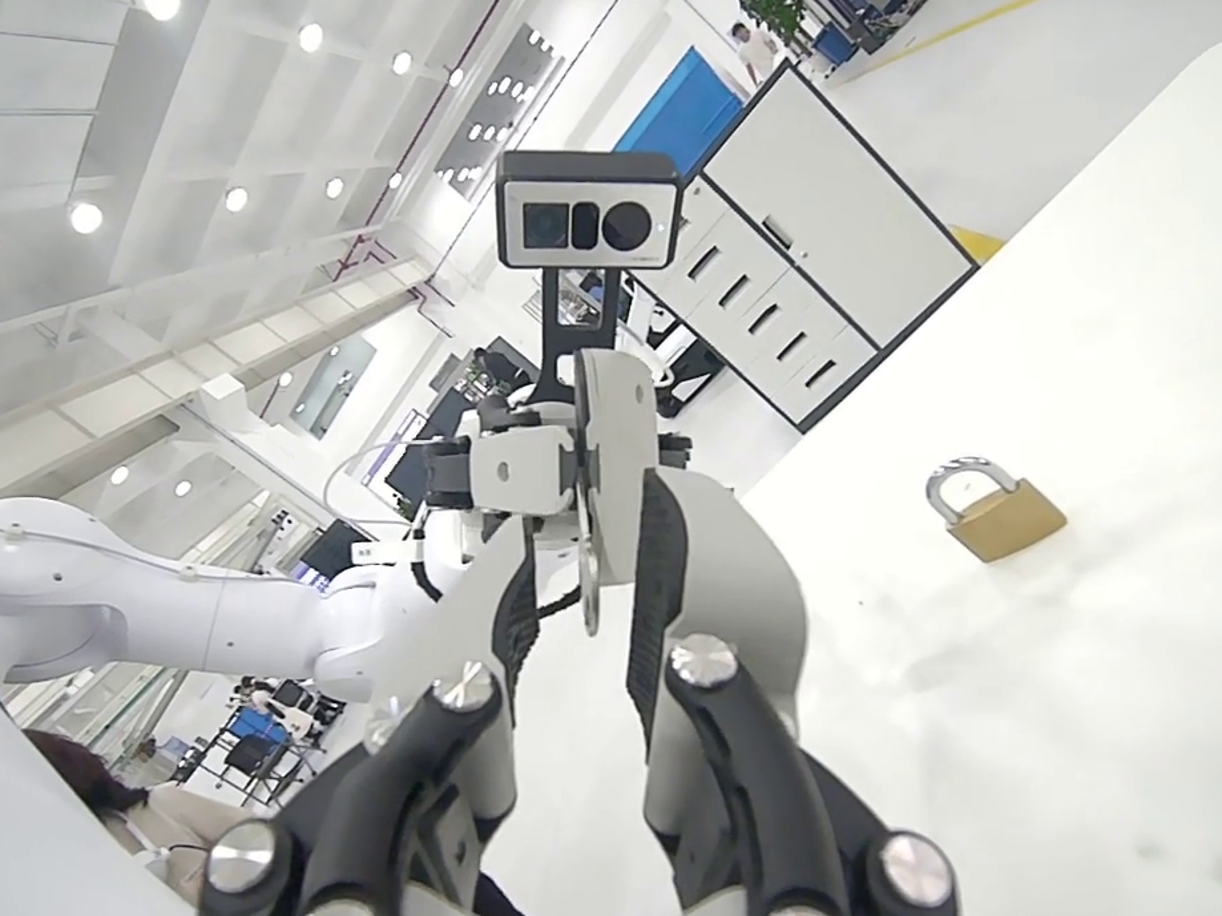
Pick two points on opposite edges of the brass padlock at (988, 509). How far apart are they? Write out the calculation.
Real size ≈ 4.0 cm
Opposite edges: (959, 541), (1017, 479)
Size in pixels = √((1017 − 959)² + (541 − 479)²) = 85 px
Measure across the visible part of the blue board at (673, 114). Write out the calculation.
Real size ≈ 21.9 cm
Opposite edges: (651, 97), (712, 144)
Size in pixels = √((712 − 651)² + (144 − 97)²) = 77 px
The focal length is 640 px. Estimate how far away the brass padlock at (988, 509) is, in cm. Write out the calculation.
Depth = focal length × real size / size in pixels = 640 × 4.0 / 85 = 30.1 cm
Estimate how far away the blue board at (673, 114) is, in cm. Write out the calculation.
Depth = focal length × real size / size in pixels = 640 × 21.9 / 77 = 182.0 cm
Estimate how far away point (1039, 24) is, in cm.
280.7
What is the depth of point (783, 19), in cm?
489.1
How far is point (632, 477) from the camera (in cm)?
21.5
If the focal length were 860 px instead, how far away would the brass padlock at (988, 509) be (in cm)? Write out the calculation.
Depth = focal length × real size / size in pixels = 860 × 4.0 / 85 = 40.5 cm
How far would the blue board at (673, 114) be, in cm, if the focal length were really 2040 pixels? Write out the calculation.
Depth = focal length × real size / size in pixels = 2040 × 21.9 / 77 = 580.2 cm
